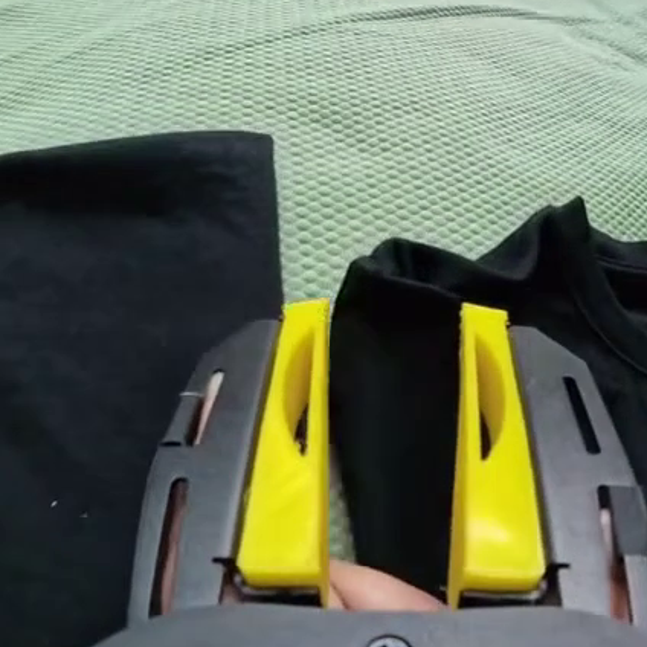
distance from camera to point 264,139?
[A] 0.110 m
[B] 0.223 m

[B] 0.223 m

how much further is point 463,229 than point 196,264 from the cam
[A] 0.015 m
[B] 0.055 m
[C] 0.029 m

[B] 0.055 m

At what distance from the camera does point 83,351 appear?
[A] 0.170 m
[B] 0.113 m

[A] 0.170 m

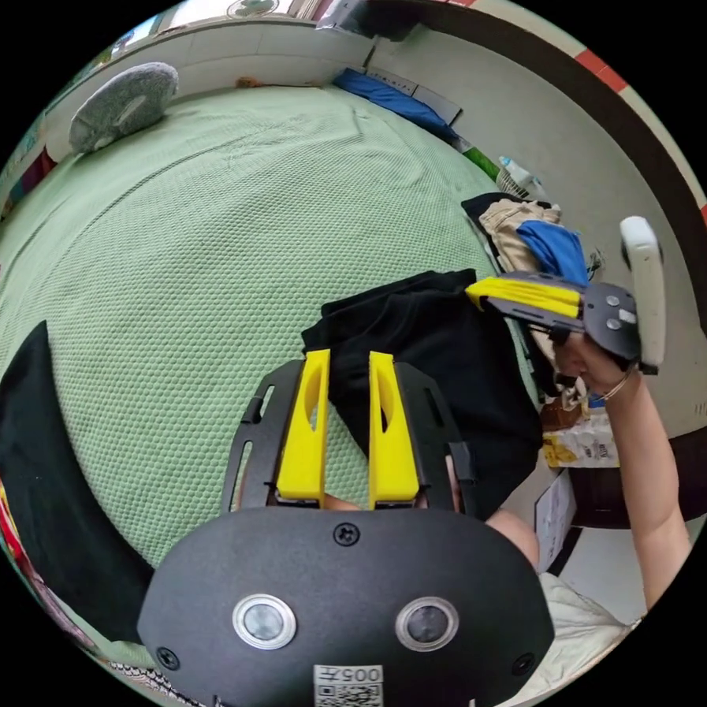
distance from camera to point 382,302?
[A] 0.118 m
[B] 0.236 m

[B] 0.236 m

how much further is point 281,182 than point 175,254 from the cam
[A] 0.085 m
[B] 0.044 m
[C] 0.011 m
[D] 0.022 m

[A] 0.085 m

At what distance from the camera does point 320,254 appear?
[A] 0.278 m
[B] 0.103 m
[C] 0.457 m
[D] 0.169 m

[A] 0.278 m

